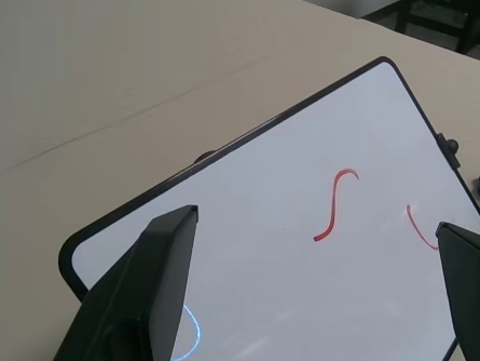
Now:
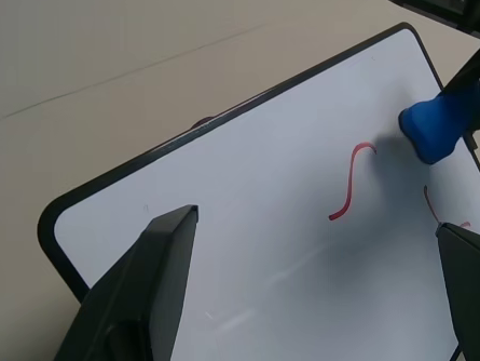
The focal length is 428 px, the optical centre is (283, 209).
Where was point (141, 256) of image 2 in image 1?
on the gripper
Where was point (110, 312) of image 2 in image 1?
on the gripper
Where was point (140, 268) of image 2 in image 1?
on the gripper
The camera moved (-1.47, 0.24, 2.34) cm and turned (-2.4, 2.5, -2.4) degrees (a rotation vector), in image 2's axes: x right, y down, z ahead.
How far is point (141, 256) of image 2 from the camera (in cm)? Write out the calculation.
Same point in image 1: it moves with the camera, so can't triangulate
Estimated depth ≈ 9.4 cm
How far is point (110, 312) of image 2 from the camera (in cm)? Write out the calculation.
Same point in image 1: it moves with the camera, so can't triangulate
Estimated depth ≈ 7.8 cm
